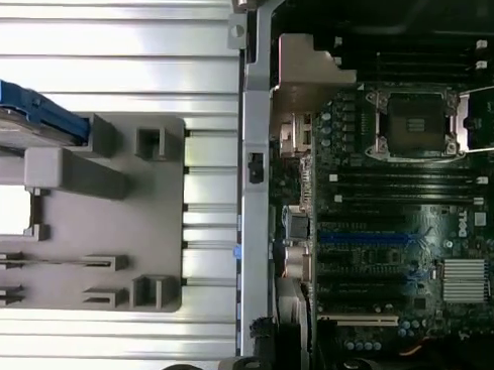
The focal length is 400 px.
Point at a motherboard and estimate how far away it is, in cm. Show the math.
Pixel: (428, 183)
Opposite edges: (422, 84), (444, 335)
Apparent span = √((444 − 422)² + (335 − 84)²) = 252 px
Physical span ≈ 25.9 cm
Depth = focal length × physical span ÷ apparent span = 400 × 25.9 ÷ 252 = 41.1 cm
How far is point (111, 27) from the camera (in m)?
0.428
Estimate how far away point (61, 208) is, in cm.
41.8
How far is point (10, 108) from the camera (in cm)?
27.5
